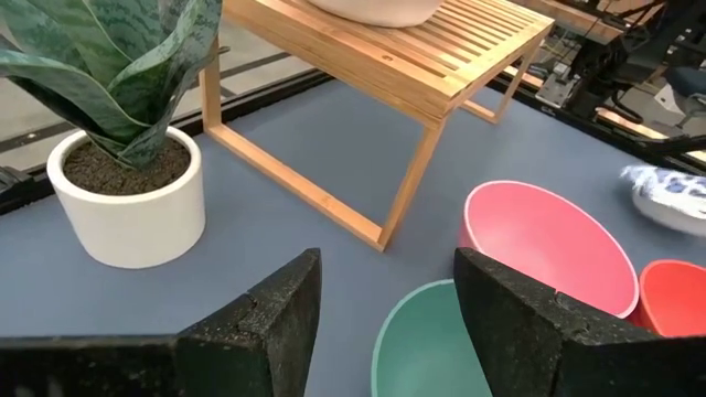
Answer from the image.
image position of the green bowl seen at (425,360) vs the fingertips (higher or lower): Lower.
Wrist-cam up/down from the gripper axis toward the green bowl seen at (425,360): Down.
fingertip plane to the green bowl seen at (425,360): 4 inches.
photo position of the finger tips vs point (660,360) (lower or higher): Higher.
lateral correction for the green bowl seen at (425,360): Right.
